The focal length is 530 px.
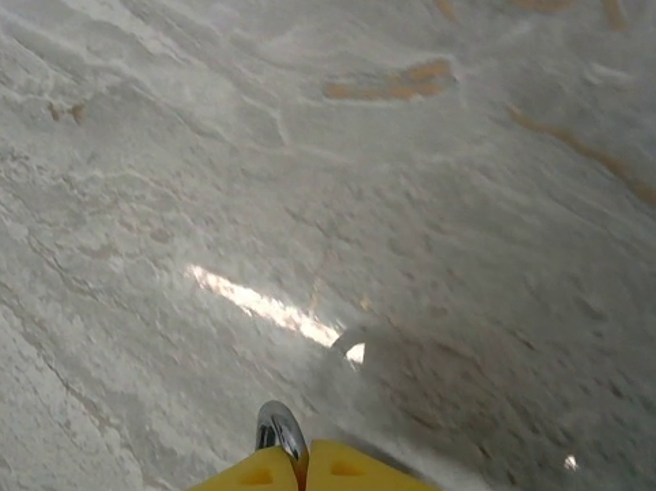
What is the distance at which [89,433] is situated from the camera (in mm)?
145

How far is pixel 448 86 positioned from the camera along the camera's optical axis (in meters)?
0.10

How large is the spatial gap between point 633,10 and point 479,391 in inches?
2.68

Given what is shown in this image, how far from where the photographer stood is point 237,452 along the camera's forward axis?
127mm

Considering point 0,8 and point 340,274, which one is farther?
point 0,8

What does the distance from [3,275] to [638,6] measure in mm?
161

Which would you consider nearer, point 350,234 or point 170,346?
point 350,234

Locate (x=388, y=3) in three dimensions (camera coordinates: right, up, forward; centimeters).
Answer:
(1.1, 4.3, 9.7)

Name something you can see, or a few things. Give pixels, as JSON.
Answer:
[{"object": "key", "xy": [279, 427]}]

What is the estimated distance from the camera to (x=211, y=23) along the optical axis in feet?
0.36

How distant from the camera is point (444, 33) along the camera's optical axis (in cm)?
9.5

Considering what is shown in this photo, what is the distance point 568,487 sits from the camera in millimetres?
99

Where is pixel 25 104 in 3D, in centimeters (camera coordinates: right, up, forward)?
(-7.8, 3.7, 13.4)

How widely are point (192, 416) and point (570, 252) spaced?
0.308ft

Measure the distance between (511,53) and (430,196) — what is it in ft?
0.09

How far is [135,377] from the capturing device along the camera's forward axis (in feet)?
0.44

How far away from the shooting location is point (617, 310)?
0.09m
